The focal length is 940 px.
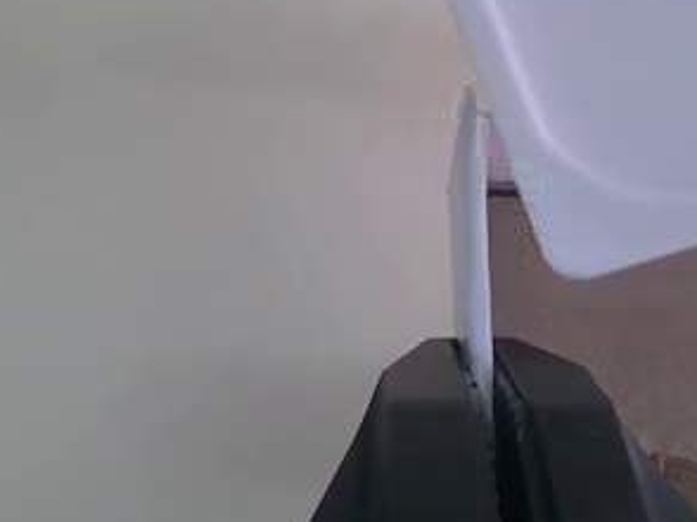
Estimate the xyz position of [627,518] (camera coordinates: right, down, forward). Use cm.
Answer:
(1.9, 1.8, 6.3)

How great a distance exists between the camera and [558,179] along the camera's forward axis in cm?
8.6

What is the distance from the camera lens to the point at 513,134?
0.089m

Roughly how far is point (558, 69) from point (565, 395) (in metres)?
0.035

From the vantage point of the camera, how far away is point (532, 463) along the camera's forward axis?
0.068 metres

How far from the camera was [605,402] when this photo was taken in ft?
0.249

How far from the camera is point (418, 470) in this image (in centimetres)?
6.8

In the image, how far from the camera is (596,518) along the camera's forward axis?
2.49 inches

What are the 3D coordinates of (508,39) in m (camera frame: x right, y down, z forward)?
(0.017, -0.023, 0.098)

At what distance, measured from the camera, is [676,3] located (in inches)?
3.90

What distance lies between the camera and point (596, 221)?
0.273 ft

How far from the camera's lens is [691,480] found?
0.373ft

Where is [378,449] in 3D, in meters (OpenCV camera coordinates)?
(0.002, 0.014, 0.071)
